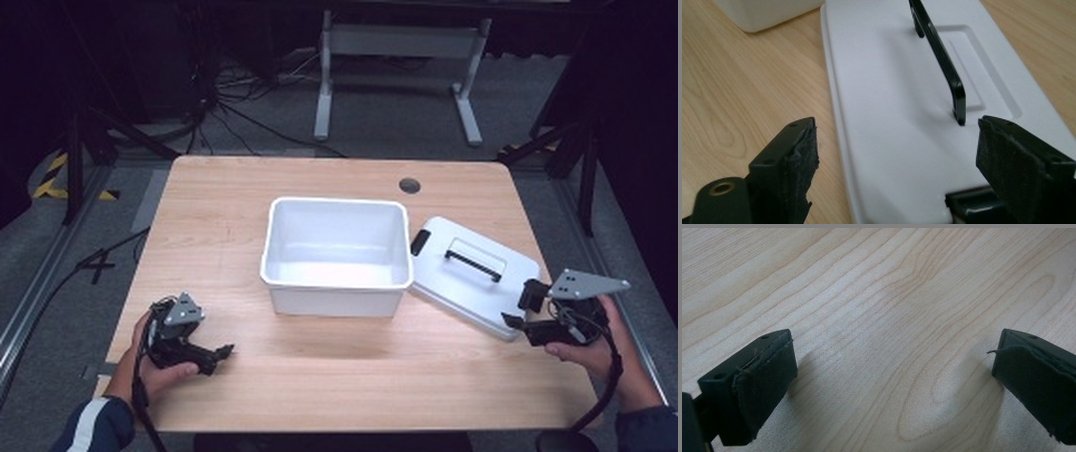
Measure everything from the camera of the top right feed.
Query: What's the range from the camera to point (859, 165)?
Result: roughly 15.3 centimetres
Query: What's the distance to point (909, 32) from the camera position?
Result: roughly 22.9 centimetres
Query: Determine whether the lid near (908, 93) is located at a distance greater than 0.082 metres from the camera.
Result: yes
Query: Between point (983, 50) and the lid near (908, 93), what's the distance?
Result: roughly 9.7 centimetres
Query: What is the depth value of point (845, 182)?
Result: roughly 16.0 centimetres
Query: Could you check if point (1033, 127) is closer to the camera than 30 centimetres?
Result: yes
